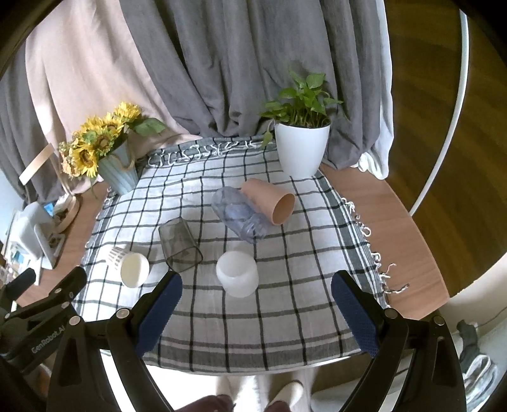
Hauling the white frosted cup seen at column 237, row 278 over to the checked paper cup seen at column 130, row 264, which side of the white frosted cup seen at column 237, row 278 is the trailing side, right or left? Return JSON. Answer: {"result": "right"}
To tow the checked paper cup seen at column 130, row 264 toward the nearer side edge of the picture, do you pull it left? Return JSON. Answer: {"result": "yes"}
